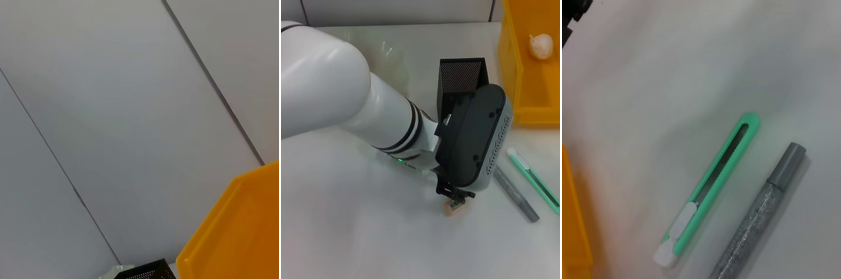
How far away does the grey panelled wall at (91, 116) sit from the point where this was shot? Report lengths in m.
0.652

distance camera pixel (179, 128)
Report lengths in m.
0.567

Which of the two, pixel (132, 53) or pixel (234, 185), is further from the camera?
pixel (132, 53)

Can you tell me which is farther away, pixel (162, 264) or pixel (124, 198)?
pixel (124, 198)

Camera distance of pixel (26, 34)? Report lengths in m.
0.658

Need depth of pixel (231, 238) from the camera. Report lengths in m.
0.370

